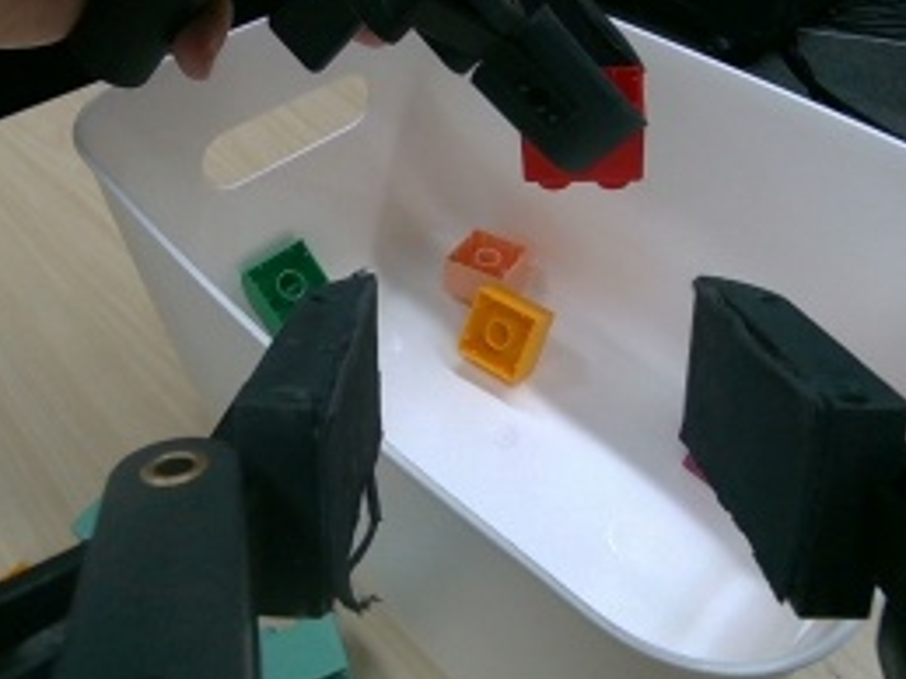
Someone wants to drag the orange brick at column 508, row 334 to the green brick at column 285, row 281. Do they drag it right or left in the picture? left
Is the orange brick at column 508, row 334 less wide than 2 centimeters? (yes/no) No.
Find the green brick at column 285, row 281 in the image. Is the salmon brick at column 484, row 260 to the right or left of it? right
